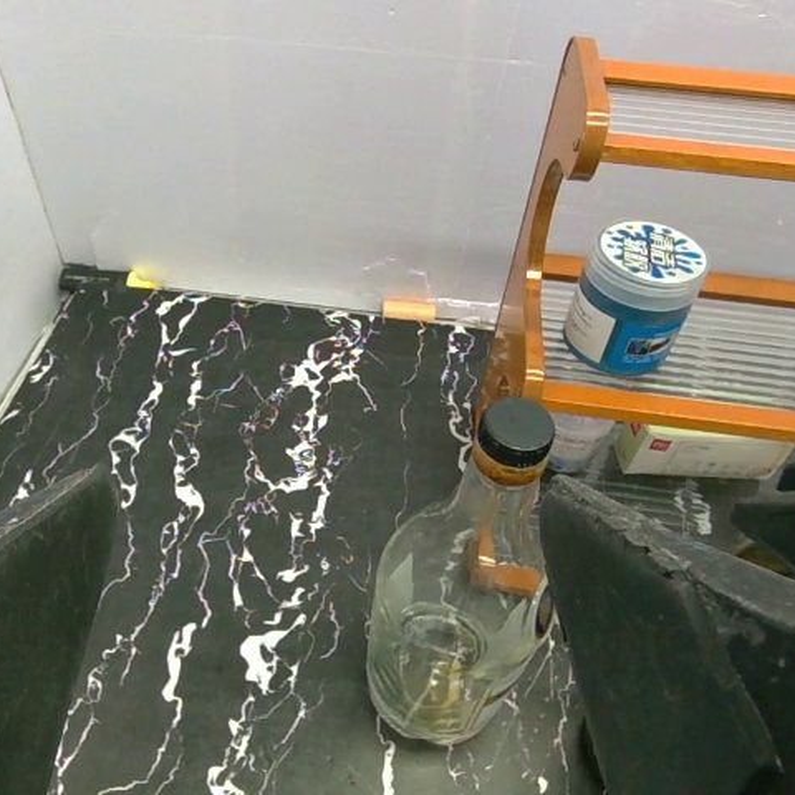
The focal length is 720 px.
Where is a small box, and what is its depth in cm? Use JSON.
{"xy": [683, 448], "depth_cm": 51.5}
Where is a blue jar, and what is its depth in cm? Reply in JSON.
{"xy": [635, 298], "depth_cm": 38.9}
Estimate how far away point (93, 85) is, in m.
0.60
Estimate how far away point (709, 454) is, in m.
0.52
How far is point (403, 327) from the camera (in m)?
0.68
